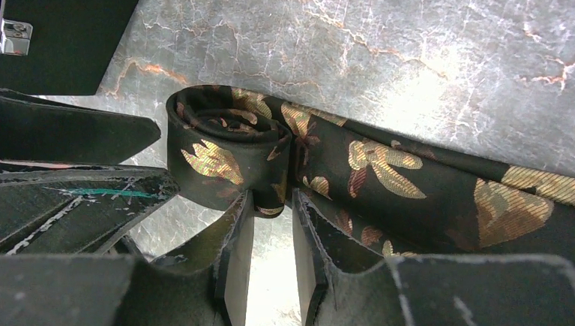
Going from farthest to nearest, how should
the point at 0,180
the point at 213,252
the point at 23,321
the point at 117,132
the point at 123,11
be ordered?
1. the point at 123,11
2. the point at 117,132
3. the point at 0,180
4. the point at 213,252
5. the point at 23,321

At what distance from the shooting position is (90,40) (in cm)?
24.2

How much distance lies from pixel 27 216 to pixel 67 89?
0.207 m

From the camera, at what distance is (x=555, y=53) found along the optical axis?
0.334 ft

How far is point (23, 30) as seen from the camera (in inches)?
8.13

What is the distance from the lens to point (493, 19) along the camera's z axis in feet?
0.360

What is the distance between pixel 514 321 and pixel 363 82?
0.393 feet

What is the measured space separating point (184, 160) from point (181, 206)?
0.350ft

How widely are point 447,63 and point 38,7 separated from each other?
0.788 feet

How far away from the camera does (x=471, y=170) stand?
115 mm

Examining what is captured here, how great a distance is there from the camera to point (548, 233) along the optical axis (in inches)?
3.91

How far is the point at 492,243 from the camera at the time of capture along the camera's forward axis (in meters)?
0.107

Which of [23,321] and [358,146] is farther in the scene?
[358,146]

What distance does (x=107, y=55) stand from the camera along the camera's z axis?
0.867 ft

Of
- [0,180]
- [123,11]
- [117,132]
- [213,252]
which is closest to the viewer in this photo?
[213,252]

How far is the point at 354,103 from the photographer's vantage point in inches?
5.65

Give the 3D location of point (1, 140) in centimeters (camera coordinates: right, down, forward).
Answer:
(-14.3, -1.1, 15.5)

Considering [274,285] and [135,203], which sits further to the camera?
[274,285]

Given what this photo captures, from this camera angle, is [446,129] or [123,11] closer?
[446,129]

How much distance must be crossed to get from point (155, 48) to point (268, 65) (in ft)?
0.356

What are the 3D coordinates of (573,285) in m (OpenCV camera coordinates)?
(0.029, 0.012, 0.033)

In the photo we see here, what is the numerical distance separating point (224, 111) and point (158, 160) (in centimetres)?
11.9

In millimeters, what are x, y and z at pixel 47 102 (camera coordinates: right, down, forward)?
(-127, -32, 165)
